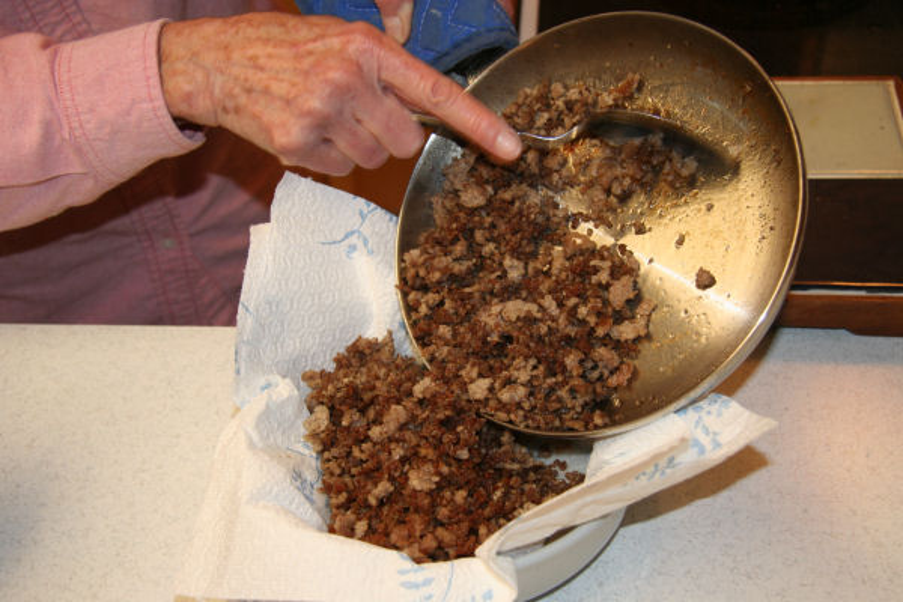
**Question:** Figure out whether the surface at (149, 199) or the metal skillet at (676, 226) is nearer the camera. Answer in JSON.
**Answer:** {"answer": "metal skillet at (676, 226)"}

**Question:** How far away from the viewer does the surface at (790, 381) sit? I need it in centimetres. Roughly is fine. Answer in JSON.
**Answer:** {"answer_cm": 66}

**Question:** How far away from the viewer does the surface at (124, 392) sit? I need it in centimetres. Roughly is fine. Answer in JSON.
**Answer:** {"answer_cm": 69}

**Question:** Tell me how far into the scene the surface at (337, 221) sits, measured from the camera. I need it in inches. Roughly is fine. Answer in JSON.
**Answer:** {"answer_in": 25}

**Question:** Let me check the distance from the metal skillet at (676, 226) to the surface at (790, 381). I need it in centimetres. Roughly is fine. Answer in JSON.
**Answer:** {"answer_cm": 16}

